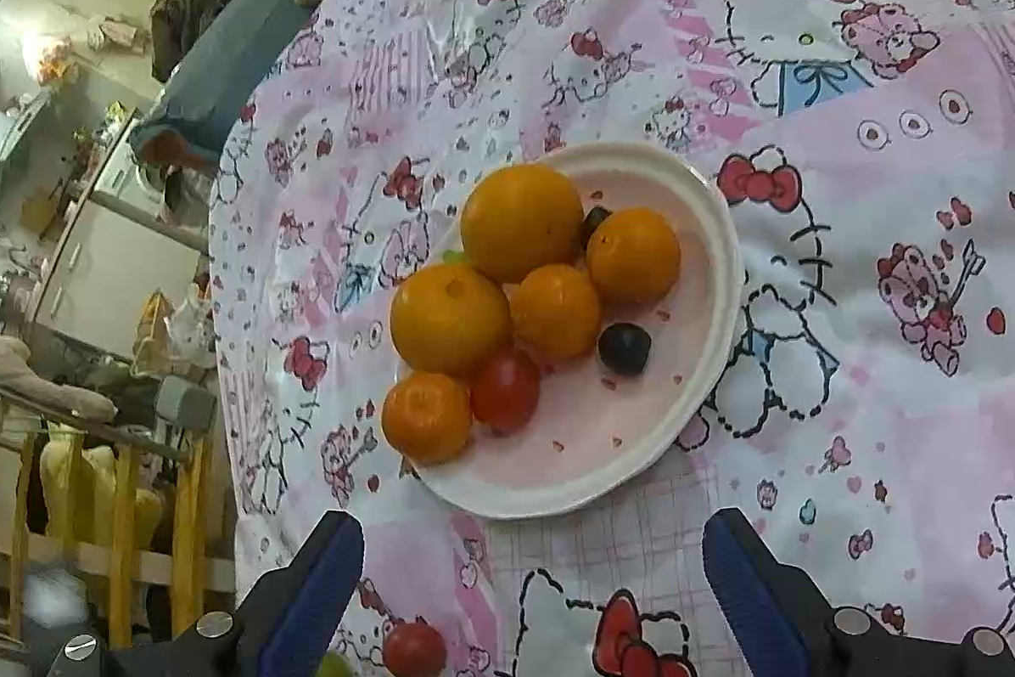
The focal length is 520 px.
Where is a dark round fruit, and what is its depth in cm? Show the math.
Pixel: (621, 345)
Edges: (598, 339), (647, 357)
Apparent size = √((647 - 598)² + (357 - 339)²) = 52 px
True size ≈ 2.3 cm
Distance = focal length · true size / apparent size = 520 · 2.3 / 52 = 23.0 cm
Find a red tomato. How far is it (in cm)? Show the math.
Pixel: (503, 394)
Edges: (484, 422), (529, 357)
Apparent size = √((529 - 484)² + (422 - 357)²) = 79 px
True size ≈ 3.7 cm
Distance = focal length · true size / apparent size = 520 · 3.7 / 79 = 24.4 cm
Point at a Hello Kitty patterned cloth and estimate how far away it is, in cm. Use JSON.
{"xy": [928, 145], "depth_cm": 15.5}
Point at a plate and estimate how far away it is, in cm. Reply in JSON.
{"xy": [597, 429], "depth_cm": 23.1}
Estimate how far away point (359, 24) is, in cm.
48.1
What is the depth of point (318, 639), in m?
0.084
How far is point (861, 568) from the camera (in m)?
0.141
